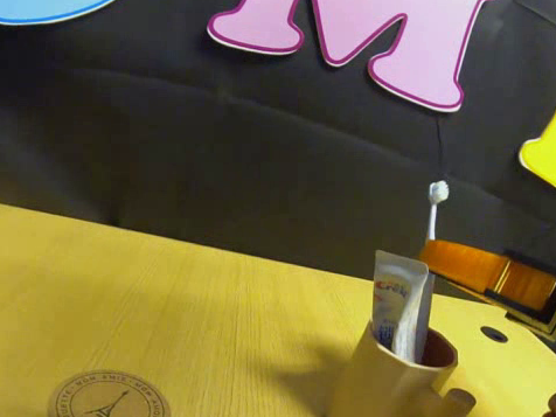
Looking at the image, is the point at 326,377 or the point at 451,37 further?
the point at 451,37

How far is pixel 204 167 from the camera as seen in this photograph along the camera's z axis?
50.8 cm

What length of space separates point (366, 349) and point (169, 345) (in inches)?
6.83

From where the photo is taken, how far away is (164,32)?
416 millimetres

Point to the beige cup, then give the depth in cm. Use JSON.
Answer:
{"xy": [394, 390], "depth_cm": 21.1}

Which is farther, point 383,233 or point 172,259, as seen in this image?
point 383,233

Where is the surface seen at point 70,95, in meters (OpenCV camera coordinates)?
(-0.278, -0.191, 0.439)

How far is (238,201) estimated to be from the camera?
1.747ft

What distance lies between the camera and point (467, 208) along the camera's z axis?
54.8 centimetres

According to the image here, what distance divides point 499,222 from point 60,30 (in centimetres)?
74.4

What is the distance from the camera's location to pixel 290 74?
0.459 meters

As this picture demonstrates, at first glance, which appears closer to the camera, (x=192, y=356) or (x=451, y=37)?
(x=192, y=356)

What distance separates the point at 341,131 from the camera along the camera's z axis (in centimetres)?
49.5

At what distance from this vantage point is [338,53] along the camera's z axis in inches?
17.64

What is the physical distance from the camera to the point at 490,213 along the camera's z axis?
55.1 cm

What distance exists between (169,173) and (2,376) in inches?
14.64

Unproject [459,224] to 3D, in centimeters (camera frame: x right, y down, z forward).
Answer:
(29.4, 2.0, 55.9)

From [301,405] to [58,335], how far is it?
21.8 centimetres
